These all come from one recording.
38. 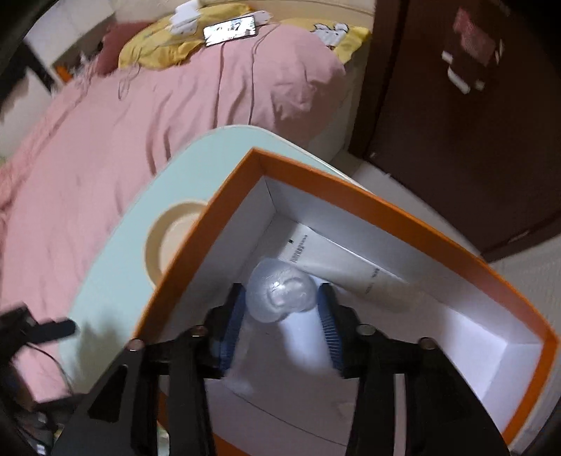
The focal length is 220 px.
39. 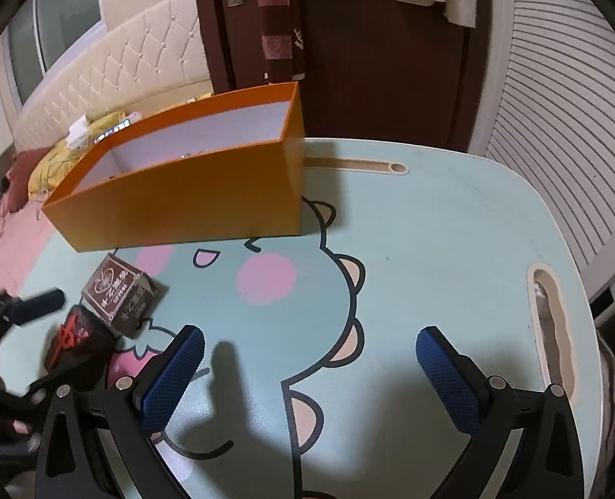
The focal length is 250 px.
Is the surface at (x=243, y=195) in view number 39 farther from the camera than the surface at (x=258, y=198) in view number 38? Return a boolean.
true

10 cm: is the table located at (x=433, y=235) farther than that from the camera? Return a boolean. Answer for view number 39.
true

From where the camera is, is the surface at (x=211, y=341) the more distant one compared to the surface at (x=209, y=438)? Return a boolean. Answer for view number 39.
true

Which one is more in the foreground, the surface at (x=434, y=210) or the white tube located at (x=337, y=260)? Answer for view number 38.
white tube located at (x=337, y=260)

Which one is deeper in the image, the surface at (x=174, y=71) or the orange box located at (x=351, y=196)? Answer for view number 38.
surface at (x=174, y=71)

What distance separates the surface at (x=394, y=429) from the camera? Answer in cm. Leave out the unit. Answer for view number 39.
8.8

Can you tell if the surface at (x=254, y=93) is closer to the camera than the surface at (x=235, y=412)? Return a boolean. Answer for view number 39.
false

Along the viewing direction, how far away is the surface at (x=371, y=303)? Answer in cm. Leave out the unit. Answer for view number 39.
13.1

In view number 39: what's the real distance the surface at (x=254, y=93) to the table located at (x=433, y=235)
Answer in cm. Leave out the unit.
19.0

